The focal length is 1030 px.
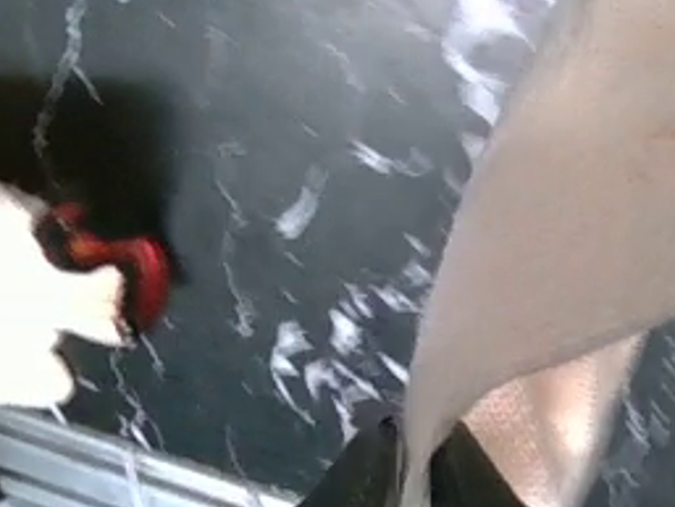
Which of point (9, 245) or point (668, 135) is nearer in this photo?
point (668, 135)

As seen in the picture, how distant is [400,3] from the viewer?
211 millimetres

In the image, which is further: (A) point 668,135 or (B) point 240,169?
(B) point 240,169

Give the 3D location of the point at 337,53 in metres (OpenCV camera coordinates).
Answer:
(0.000, -0.043, 0.225)

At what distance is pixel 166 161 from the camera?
26.7 cm

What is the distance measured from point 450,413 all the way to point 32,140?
0.179 meters

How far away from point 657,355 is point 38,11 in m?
0.168

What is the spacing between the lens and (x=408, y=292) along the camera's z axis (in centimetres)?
26.2

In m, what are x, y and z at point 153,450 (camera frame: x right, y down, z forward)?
(-0.063, 0.068, 0.361)

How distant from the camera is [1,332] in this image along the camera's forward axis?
0.318 meters

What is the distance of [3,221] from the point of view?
25.5 cm

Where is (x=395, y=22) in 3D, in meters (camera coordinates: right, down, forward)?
(0.012, -0.047, 0.214)

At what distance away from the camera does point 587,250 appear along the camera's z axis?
14.3cm

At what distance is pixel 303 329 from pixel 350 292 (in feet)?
0.079

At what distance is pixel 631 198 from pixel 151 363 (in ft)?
0.697

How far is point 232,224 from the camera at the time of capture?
272mm

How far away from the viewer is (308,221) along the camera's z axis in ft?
0.855

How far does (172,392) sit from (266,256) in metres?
0.081

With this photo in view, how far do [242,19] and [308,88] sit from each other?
0.80 inches

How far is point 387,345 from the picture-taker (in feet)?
0.914
